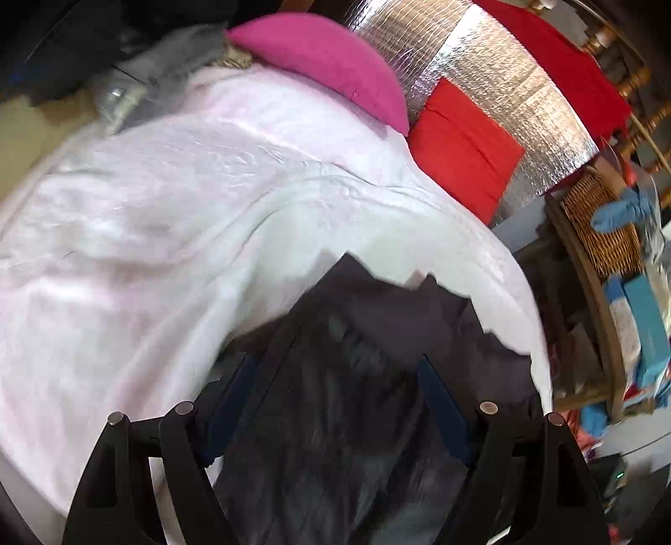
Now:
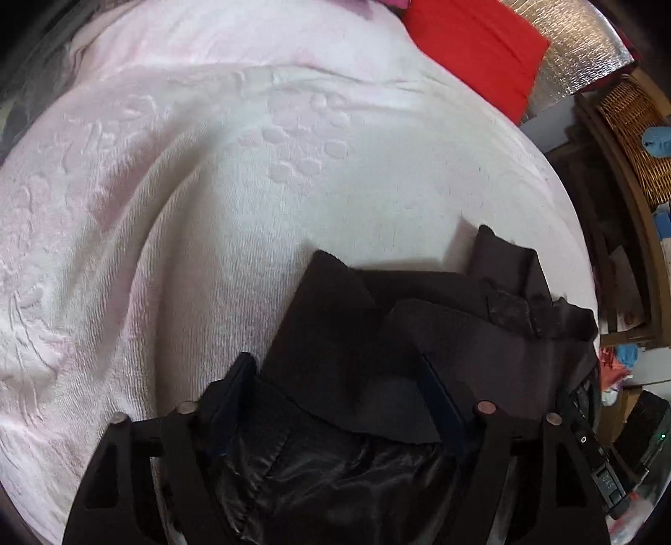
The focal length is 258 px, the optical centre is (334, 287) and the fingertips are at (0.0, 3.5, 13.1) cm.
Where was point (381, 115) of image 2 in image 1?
[379, 207]
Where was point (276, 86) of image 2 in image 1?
[323, 176]
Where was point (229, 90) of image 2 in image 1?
[299, 171]
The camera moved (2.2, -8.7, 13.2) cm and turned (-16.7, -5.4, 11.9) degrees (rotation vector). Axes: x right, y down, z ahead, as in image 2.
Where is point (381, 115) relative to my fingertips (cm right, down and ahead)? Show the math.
In image 1: (379, 207)
Lens distortion: too large to triangulate
Depth ≈ 20.8 cm
Right of the camera ≈ 4.5 cm
Down from the camera ≈ -16.7 cm
Offset = (right, down, depth) − fingertips = (4.5, -16.7, 20.8) − (0.0, 3.5, 13.1) = (4.5, -20.2, 7.7) cm
Would the fingertips close on that exact spot? no
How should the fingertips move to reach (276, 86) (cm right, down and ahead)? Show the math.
In image 1: (323, 176)
Lens distortion: too large to triangulate
Depth ≈ 17.0 cm
Right of the camera ≈ -5.1 cm
Down from the camera ≈ -17.4 cm
Offset = (right, down, depth) − fingertips = (-5.1, -17.4, 17.0) − (0.0, 3.5, 13.1) = (-5.1, -20.9, 3.9) cm
Would the fingertips close on that exact spot? no
